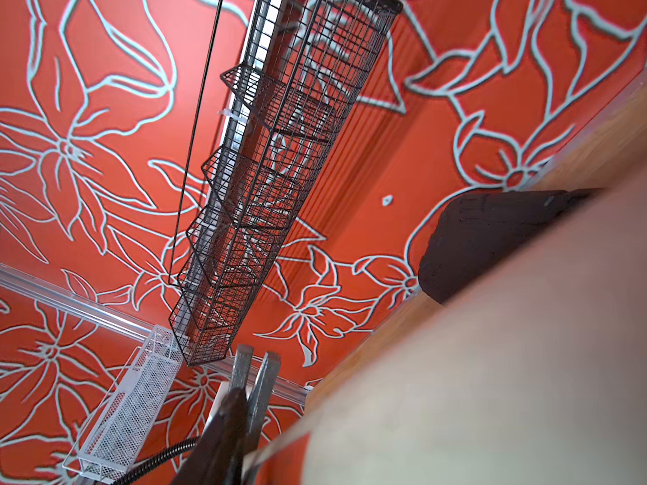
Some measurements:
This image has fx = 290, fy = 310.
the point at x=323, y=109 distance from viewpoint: 37.9 cm.
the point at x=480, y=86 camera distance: 36.5 cm.
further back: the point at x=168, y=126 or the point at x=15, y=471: The point at x=15, y=471.
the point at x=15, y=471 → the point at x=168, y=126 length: 63.9 cm.
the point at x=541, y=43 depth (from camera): 33.6 cm.
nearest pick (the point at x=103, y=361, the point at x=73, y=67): The point at x=73, y=67.
